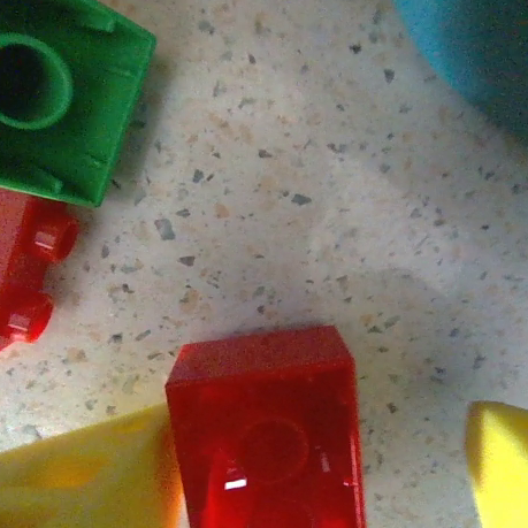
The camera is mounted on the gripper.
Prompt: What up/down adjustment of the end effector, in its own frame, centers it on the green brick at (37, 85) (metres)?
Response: You'd move 0.065 m up.

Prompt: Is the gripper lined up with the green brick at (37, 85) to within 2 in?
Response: No

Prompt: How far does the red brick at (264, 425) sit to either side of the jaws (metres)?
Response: 0.011 m to the left, more or less.

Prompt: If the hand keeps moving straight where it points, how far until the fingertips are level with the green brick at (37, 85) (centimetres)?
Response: Roughly 0.6 cm.

